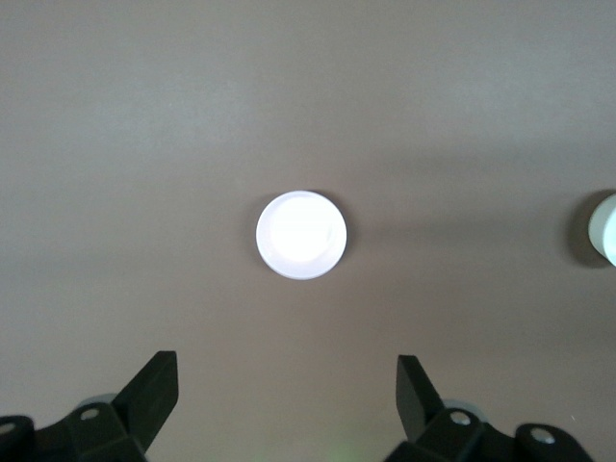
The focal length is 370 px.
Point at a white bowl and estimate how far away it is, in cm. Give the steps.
Pixel: (300, 226)
Edges: (256, 235), (346, 235)
Apparent size = 346 − 256 = 90 px
Real size ≈ 12.2 cm
Depth = focal length × real size ÷ apparent size = 370 × 12.2 ÷ 90 = 50.2 cm
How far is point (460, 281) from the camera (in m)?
0.554
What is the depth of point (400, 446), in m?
0.088
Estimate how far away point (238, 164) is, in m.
0.515
